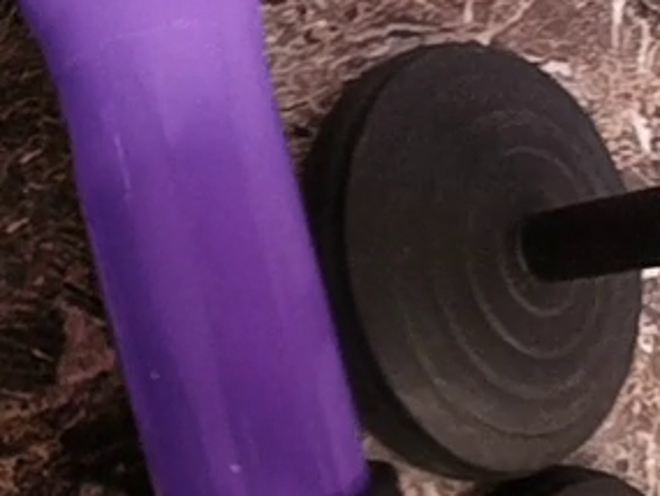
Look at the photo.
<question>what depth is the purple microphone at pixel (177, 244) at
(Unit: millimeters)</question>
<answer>108 millimeters</answer>
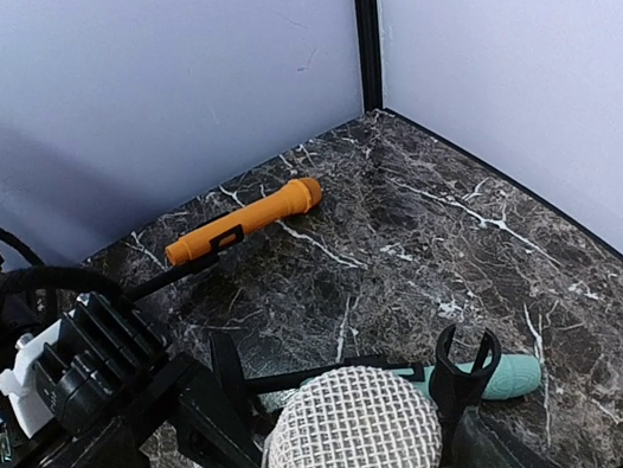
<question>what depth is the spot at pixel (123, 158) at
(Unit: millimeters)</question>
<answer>582 millimeters</answer>
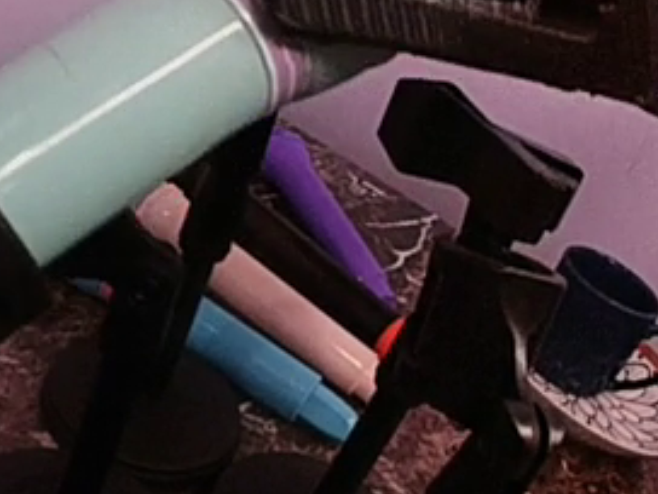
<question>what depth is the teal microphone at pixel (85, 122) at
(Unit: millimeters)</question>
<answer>126 millimeters</answer>
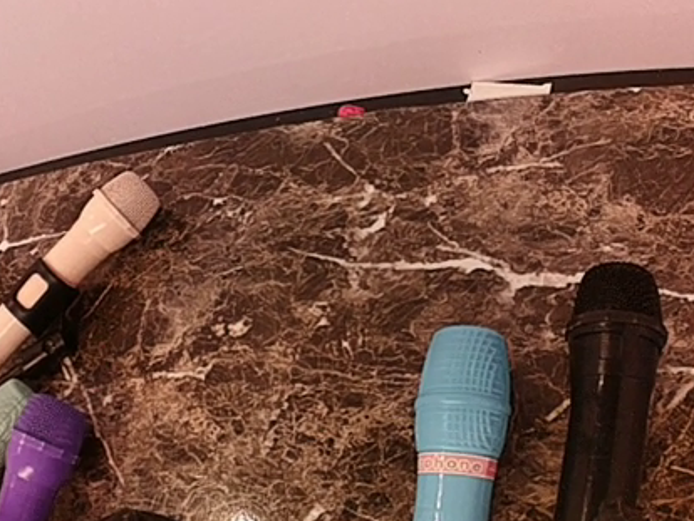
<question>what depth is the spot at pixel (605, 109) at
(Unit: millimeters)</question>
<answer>348 millimeters</answer>
